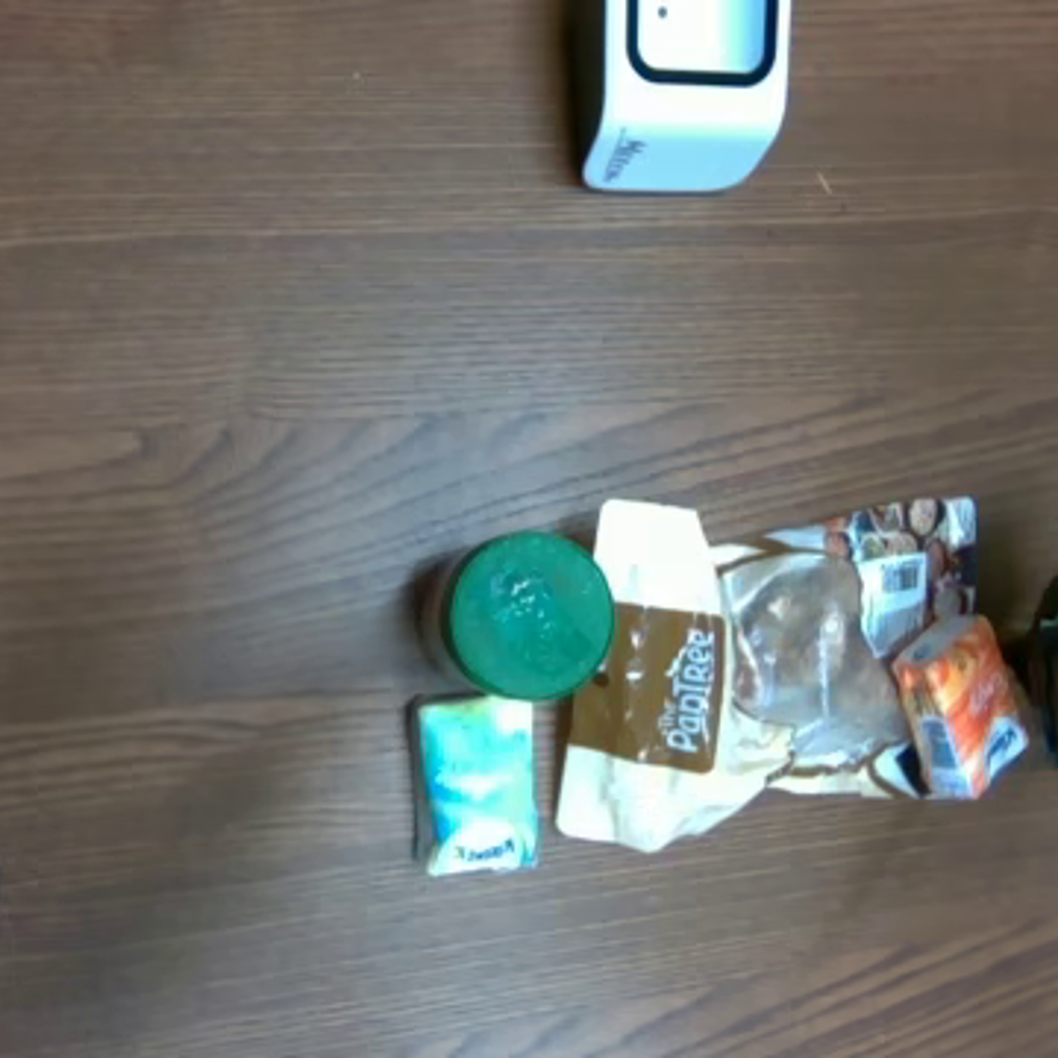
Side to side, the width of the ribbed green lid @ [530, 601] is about 2.6 in.
